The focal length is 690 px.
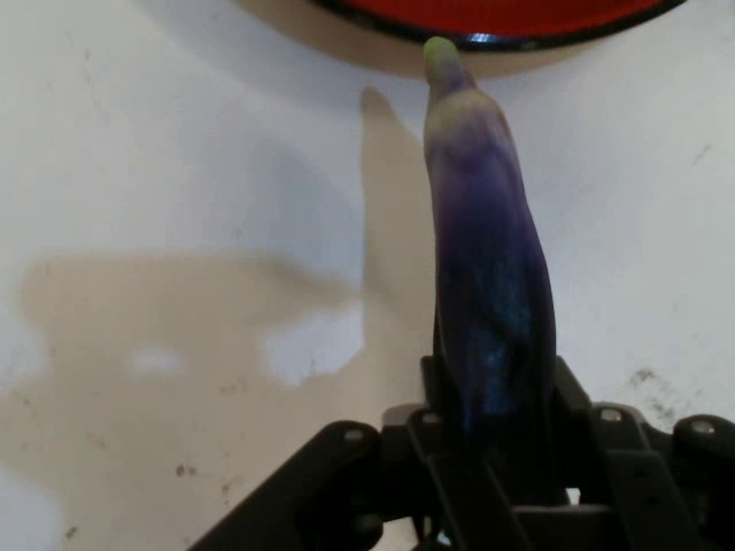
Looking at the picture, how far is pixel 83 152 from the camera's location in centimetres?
24.1

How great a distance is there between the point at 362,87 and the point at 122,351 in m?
0.125

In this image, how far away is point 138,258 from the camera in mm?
239

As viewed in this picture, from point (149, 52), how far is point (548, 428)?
188mm

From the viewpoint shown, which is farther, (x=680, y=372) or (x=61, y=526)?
(x=680, y=372)

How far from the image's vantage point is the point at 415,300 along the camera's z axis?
24.8cm

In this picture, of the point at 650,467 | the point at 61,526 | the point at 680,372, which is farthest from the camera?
the point at 680,372

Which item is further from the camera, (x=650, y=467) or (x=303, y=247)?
(x=303, y=247)

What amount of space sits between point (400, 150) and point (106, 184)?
103 millimetres

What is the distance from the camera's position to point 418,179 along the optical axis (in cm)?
25.2

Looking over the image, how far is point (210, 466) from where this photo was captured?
0.236 metres

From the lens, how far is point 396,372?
24.5 cm

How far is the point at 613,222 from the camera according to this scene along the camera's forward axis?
258 mm

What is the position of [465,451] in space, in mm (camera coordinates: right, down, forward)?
(17, 31, 120)

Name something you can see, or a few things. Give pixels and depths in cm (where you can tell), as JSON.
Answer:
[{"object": "purple eggplant", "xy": [487, 241], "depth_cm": 15.3}, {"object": "red plate", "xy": [495, 13]}]

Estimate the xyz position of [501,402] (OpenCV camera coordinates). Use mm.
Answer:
(28, 27, 149)

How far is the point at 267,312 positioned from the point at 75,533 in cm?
9.5

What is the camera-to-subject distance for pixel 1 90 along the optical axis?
0.241 metres
